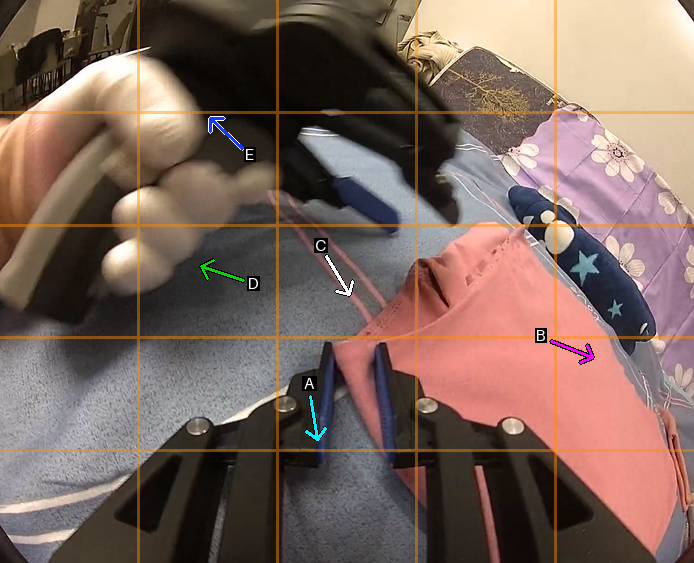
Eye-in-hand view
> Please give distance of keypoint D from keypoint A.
0.109 m
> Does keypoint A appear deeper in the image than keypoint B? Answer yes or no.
no
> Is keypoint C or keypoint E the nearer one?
keypoint E
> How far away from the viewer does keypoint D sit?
0.138 m
